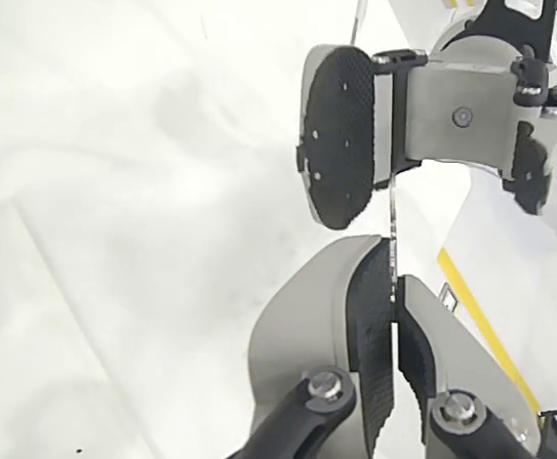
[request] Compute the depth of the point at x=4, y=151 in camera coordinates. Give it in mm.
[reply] 277
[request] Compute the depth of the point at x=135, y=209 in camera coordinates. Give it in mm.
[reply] 314
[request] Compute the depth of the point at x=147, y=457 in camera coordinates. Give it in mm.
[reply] 271
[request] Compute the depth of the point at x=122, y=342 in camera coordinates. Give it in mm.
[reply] 282
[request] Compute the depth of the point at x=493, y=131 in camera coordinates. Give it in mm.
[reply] 191
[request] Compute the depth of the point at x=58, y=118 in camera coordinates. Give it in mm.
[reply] 302
